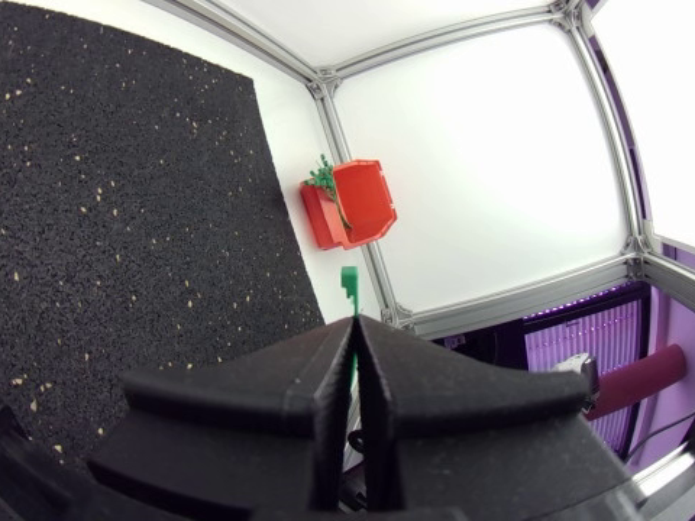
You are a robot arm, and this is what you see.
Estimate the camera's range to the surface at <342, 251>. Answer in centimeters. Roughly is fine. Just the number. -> 73
